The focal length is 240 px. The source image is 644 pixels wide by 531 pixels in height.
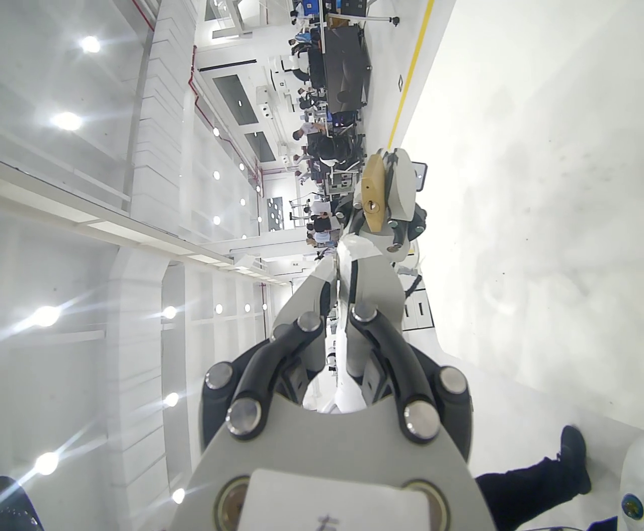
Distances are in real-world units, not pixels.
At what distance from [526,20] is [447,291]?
1.524ft

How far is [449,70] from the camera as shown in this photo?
1.331ft

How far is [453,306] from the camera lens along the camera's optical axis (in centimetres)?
52.6

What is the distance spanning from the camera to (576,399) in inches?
9.63

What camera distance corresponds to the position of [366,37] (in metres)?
3.469

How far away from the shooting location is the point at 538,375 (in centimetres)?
30.2

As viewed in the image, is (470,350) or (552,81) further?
(470,350)

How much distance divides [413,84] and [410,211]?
8.338 feet

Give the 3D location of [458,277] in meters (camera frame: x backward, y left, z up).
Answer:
(-0.486, -0.272, -0.052)

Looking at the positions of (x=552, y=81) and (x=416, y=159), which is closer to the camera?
(x=552, y=81)

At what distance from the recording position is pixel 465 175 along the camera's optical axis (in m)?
0.414

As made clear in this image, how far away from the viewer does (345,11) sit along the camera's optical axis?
6.928 feet

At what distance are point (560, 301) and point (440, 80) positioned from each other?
1.397ft

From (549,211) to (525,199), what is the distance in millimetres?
38

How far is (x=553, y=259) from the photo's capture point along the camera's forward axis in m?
0.262

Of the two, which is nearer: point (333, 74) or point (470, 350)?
point (470, 350)

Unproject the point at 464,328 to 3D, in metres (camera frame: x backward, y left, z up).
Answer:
(-0.487, -0.287, -0.156)

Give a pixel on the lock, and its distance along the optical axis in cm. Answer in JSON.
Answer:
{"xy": [373, 194], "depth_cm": 16.7}
